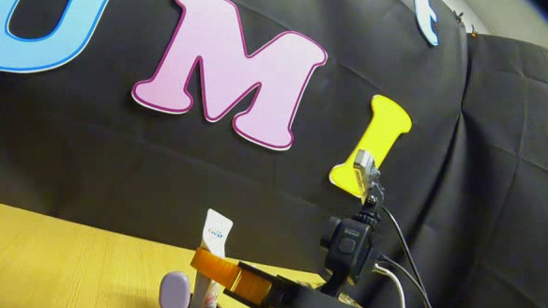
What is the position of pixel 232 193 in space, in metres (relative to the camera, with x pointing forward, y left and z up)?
(0.666, 0.093, -0.101)

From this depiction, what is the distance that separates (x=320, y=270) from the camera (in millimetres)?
855

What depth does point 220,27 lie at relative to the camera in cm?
55.5

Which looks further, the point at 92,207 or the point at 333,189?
the point at 333,189

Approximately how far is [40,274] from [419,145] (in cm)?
100.4

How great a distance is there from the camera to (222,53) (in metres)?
0.57

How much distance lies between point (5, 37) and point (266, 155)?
1.991 ft

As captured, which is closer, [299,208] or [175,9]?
[175,9]

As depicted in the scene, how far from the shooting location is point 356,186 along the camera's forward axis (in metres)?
0.80

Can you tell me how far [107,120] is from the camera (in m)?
0.51

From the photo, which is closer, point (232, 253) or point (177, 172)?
point (177, 172)

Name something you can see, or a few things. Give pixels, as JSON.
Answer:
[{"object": "white toothpaste", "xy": [216, 233]}]

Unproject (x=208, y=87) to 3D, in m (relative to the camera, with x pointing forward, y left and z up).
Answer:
(0.576, 0.118, 0.151)

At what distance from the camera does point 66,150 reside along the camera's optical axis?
48.2 centimetres

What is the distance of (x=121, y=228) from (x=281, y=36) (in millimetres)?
603

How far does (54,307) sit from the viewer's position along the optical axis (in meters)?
0.26

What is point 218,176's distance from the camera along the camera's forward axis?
2.099ft

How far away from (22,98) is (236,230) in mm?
581
